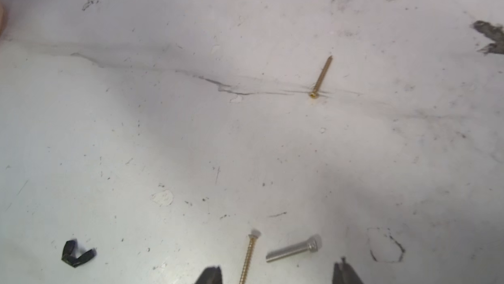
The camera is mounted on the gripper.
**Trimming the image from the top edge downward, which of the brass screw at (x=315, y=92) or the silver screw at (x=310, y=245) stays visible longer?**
the silver screw

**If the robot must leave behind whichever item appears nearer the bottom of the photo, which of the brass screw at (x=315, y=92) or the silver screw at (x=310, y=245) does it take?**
the brass screw

